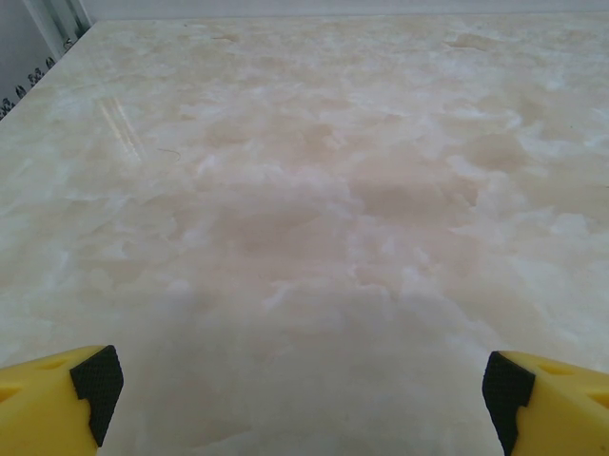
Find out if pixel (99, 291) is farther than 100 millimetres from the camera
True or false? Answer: True
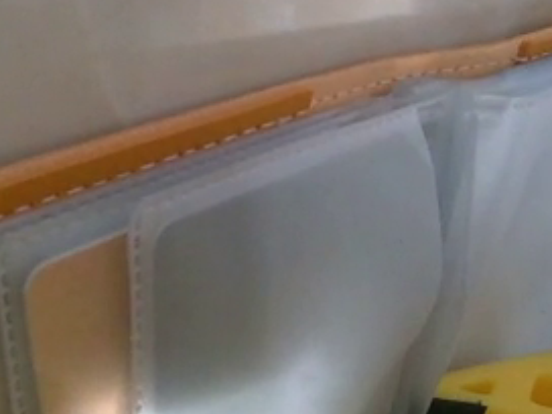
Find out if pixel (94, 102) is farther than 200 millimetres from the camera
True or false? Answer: False
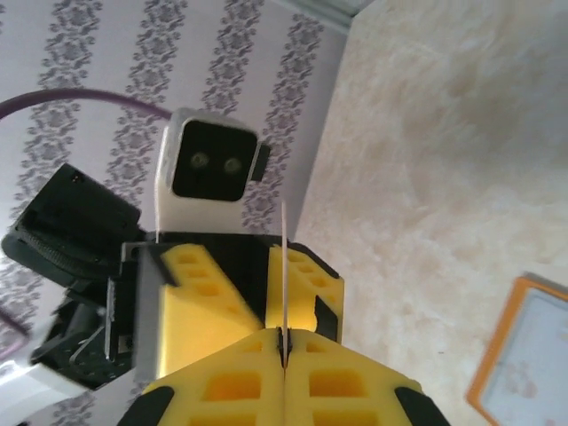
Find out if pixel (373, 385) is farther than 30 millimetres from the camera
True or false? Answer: True
